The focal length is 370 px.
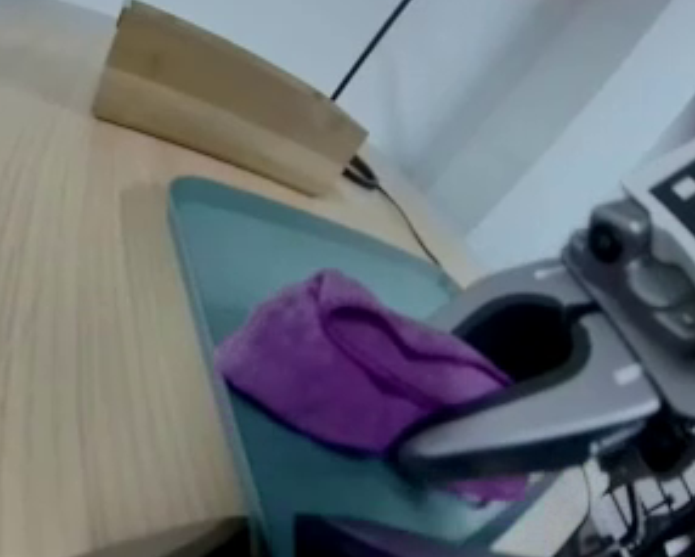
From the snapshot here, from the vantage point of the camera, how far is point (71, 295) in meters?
0.11

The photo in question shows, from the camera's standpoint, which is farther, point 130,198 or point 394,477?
point 130,198

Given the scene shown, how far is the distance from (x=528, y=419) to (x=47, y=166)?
25.1 cm

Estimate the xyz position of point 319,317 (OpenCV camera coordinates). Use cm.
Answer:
(-0.9, 1.3, 12.4)

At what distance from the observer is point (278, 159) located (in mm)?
322

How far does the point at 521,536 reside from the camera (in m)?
0.19

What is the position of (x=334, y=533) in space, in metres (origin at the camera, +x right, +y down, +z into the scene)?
(0.000, 0.070, 0.087)

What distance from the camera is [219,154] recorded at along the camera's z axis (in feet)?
0.96

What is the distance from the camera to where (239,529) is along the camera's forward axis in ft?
0.28

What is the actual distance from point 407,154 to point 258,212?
1054 millimetres

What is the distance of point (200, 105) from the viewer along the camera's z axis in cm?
25.7

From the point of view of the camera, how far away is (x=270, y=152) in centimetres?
31.3

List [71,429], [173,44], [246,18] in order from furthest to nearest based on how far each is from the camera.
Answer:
[246,18], [173,44], [71,429]

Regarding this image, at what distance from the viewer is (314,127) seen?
0.32m

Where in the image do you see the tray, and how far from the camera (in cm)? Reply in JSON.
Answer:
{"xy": [246, 271], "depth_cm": 19.7}

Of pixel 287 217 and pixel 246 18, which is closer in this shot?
pixel 287 217

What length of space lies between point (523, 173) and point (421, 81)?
39.6cm

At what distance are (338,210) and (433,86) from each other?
883 millimetres
